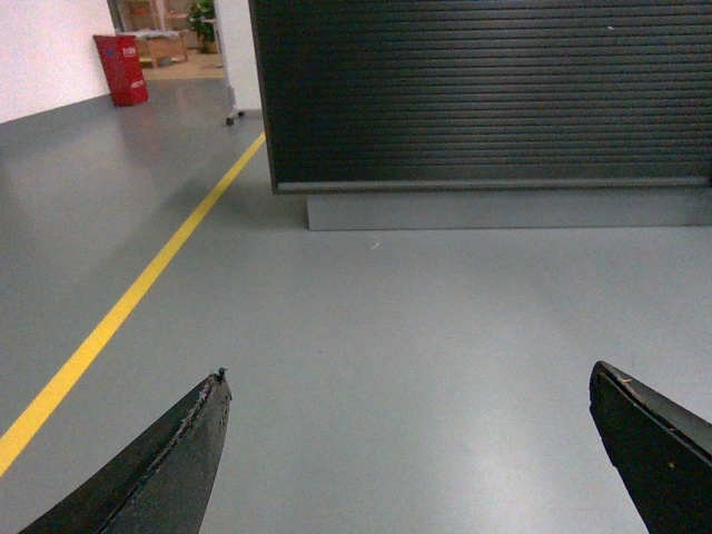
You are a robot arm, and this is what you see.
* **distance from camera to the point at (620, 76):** 115 centimeters
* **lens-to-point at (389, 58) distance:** 112 centimeters
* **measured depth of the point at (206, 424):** 9 centimeters
